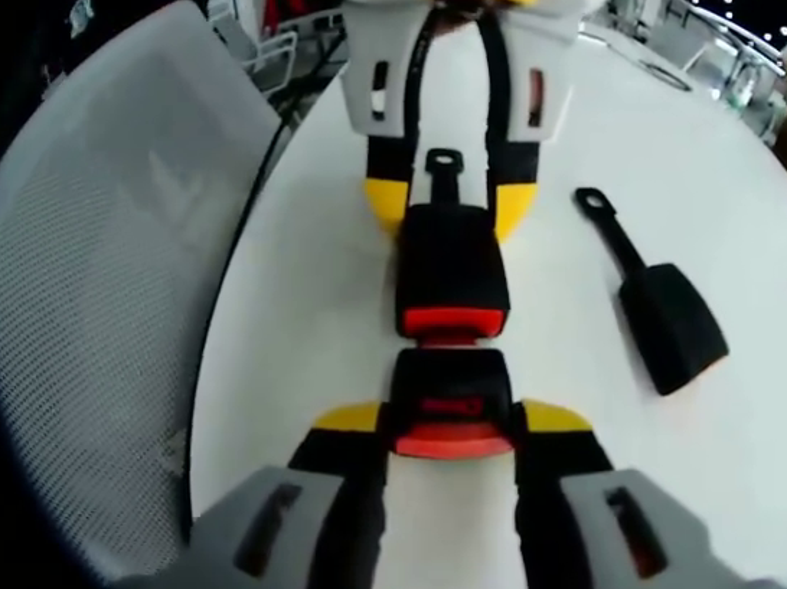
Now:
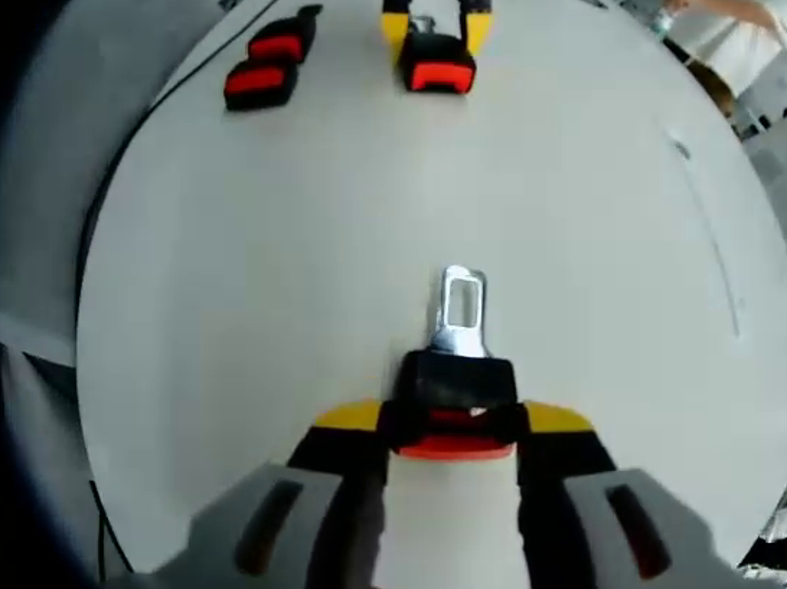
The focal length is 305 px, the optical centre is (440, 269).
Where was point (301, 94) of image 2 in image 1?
hidden
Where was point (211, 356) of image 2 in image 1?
out of view
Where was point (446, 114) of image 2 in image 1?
[676, 415]
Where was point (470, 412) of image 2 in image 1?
moved
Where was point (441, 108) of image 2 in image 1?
[672, 406]
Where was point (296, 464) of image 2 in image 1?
on the gripper
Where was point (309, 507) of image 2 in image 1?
on the gripper
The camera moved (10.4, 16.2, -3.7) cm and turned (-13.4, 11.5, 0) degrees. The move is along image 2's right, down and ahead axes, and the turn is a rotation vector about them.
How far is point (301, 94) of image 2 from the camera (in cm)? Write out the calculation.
Same point in image 1: hidden, so can't triangulate
Depth by eye ≈ 18.0 cm
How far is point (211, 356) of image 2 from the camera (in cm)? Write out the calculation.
Same point in image 1: out of view, so can't triangulate
Depth by eye ≈ 11.5 cm
